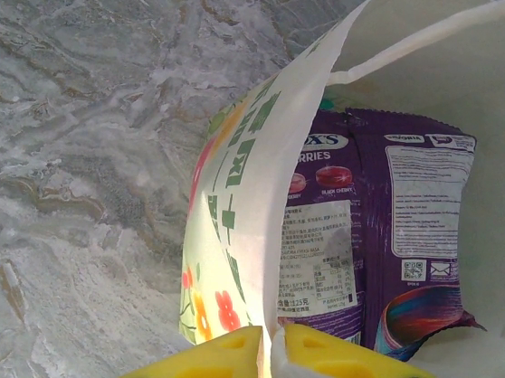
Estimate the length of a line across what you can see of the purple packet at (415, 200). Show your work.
Physical size ≈ 13.0 cm
Edge pixels: (410, 115), (425, 339)
Size in the image = √((425 − 410)² + (339 − 115)²) = 225 px
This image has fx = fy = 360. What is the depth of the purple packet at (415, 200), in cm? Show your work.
Distance from the camera = focal length × physical size / size in the image = 360 × 13.0 / 225 = 20.8 cm
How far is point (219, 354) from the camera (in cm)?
7.3
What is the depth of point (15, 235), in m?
0.29
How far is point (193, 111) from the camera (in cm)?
36.0
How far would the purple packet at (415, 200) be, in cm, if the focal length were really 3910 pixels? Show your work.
Distance from the camera = focal length × physical size / size in the image = 3910 × 13.0 / 225 = 225.9 cm
